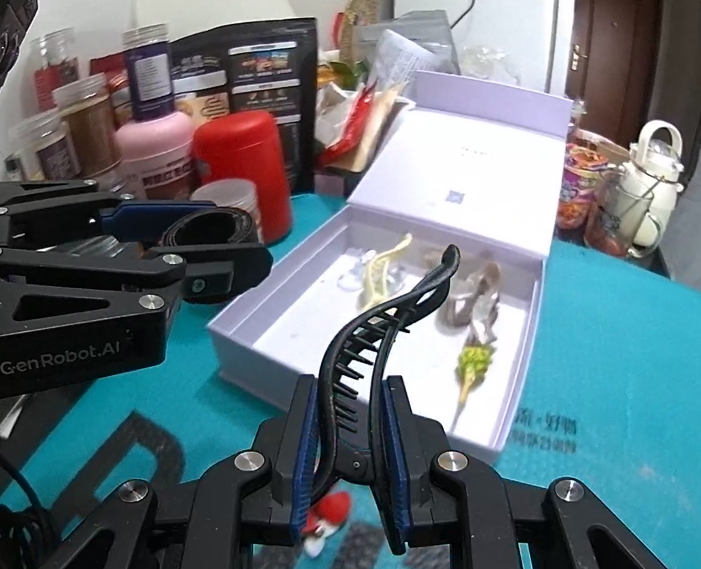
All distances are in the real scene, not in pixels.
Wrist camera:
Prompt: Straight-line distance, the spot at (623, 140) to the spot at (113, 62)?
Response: 4107 millimetres

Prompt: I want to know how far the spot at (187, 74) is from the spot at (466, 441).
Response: 510 millimetres

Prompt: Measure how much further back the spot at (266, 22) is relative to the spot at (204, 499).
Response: 350 millimetres

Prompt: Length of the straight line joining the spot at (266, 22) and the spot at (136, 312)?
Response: 479 millimetres

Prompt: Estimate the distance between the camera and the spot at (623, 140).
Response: 2931 millimetres

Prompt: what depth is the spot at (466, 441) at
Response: 200 millimetres

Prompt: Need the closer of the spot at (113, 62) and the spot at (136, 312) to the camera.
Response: the spot at (136, 312)

